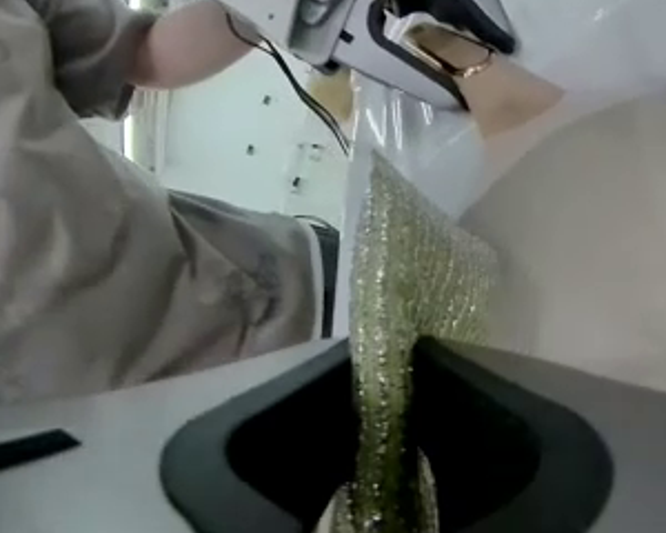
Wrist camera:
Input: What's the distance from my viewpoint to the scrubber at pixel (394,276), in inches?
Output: Roughly 4 inches.
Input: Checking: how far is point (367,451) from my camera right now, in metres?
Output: Roughly 0.09 metres.
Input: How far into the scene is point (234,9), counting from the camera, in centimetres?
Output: Roughly 16 centimetres.
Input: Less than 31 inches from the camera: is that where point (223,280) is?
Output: Yes.
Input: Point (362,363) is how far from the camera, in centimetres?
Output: Roughly 9 centimetres.
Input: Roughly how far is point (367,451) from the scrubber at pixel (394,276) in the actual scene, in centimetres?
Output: Roughly 5 centimetres.
